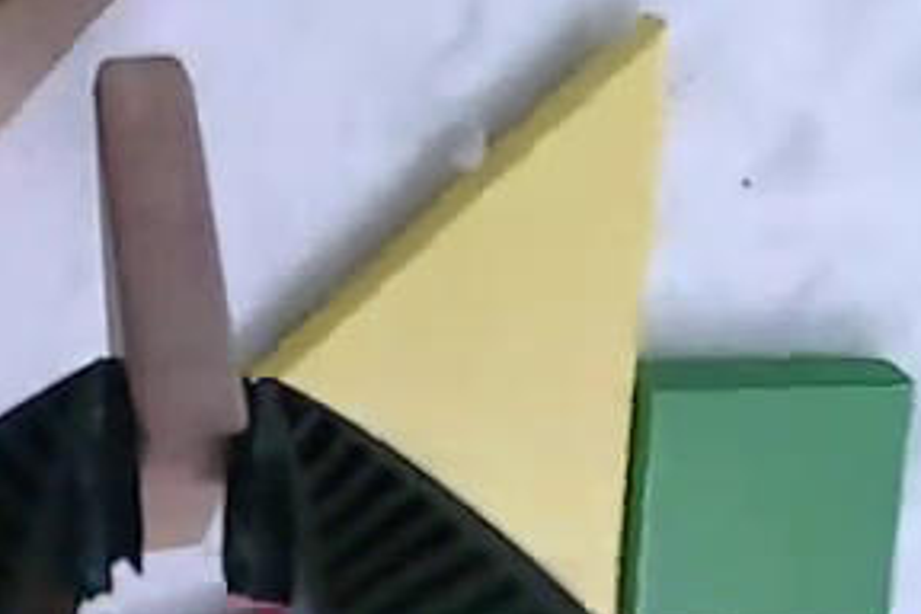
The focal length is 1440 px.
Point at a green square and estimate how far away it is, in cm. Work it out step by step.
Location: (762, 500)
Endpoints: (628, 495), (900, 495)
Span in the image = 900 - 628 = 272 px
True span: about 3.3 cm
Depth = focal length * true span / span in the image = 1440 * 3.3 / 272 = 17.5 cm
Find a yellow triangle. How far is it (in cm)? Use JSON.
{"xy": [478, 343], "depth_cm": 17.4}
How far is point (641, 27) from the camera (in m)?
0.170
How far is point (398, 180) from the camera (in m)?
0.175
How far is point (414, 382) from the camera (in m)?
0.175
